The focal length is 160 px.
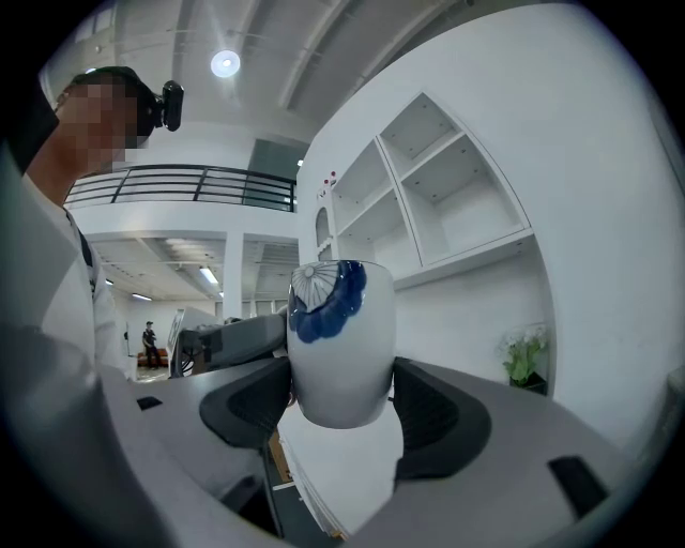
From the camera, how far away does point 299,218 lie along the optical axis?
2370 millimetres

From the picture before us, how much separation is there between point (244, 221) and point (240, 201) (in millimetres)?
637

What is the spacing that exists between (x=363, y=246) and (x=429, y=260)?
1.722 feet

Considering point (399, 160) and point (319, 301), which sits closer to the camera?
point (319, 301)

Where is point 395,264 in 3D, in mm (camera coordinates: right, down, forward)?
(274, -56, 810)

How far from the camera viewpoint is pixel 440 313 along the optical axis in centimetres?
60.1

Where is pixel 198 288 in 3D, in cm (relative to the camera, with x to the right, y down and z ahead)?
(-419.1, 37.3, 375.1)

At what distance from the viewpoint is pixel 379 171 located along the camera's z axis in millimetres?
786

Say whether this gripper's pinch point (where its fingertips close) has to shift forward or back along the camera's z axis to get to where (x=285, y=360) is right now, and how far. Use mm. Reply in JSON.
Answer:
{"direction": "back", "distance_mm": 20}

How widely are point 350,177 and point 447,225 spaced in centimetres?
57.1

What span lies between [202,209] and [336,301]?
2.683 meters

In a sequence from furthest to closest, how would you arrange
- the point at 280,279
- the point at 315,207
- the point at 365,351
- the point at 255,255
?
1. the point at 280,279
2. the point at 255,255
3. the point at 315,207
4. the point at 365,351

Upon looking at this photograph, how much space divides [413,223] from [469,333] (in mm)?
455

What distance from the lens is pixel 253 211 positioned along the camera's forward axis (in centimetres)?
208.4

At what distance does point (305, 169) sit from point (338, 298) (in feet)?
9.540

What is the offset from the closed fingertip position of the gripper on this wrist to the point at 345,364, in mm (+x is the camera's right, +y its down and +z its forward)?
(8, -10, -34)

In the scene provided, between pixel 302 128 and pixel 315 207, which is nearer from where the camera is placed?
pixel 315 207

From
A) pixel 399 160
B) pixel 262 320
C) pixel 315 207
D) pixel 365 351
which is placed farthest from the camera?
pixel 315 207

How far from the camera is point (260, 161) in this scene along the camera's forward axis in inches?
108.45

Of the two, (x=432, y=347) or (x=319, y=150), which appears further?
(x=319, y=150)

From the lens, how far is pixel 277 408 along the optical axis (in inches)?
2.71

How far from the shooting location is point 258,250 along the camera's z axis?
107.78 inches

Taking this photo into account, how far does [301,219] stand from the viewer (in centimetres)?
228.0

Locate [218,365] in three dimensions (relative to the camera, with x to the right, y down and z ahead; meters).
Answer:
(-0.109, 0.079, 0.110)

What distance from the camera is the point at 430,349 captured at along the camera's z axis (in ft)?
2.033

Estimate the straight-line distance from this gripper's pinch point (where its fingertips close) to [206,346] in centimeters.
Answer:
12.0

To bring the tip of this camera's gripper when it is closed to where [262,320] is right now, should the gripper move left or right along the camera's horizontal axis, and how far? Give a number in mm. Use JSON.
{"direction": "left", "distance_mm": 55}
